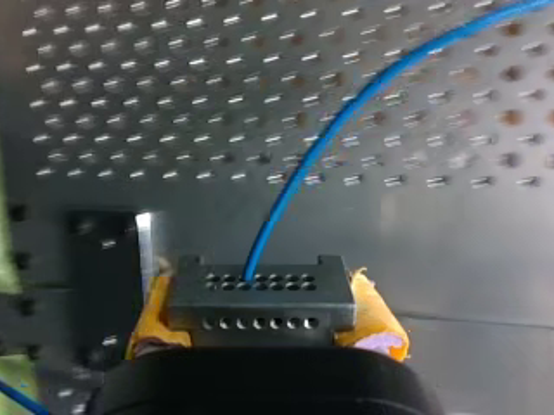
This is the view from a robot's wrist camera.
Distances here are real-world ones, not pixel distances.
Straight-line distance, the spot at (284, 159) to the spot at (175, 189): 63 mm.
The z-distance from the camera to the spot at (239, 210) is 280 mm.
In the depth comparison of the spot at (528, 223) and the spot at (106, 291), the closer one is the spot at (528, 223).
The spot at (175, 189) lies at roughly 286 mm from the camera.
